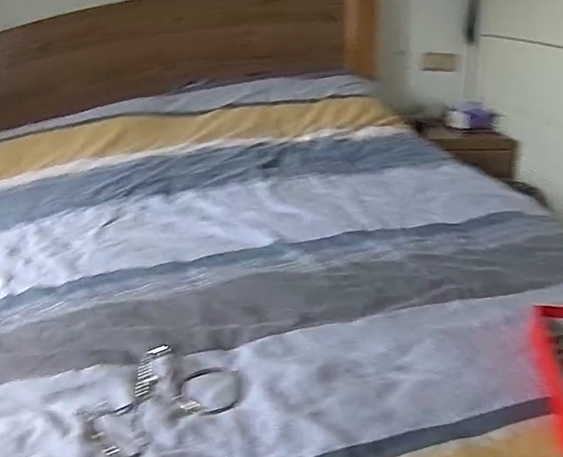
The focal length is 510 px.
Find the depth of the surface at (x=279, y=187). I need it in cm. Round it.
106 centimeters
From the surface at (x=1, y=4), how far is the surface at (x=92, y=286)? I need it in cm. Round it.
152 centimeters
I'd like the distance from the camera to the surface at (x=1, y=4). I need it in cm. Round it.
158 centimeters
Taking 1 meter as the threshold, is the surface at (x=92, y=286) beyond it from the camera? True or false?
false
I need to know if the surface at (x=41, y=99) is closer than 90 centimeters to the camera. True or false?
false
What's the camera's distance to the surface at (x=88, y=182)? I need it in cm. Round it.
120 centimeters
